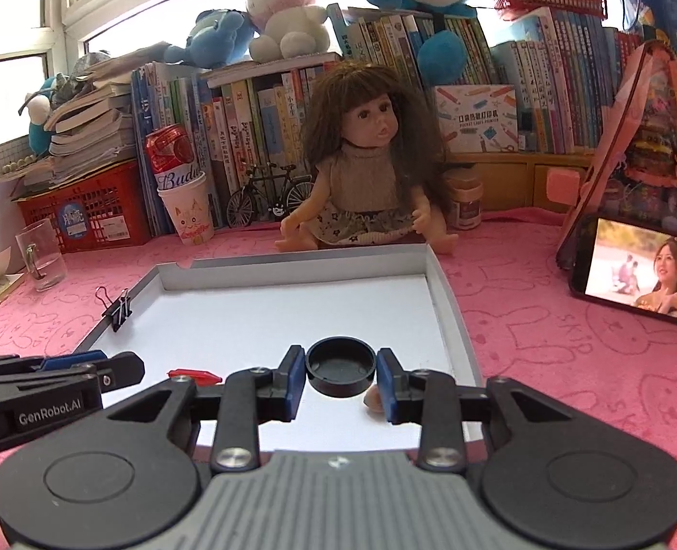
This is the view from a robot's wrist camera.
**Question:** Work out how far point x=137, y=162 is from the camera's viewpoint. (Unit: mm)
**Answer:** 528 millimeters.

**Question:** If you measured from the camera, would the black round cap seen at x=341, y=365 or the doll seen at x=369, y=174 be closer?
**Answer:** The black round cap.

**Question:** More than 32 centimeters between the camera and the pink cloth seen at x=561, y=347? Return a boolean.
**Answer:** False

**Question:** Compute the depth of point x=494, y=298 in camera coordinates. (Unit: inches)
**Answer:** 12.1 inches.

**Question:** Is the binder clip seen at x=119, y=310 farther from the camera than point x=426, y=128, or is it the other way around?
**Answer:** Point x=426, y=128.

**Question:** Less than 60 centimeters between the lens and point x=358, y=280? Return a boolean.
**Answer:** True

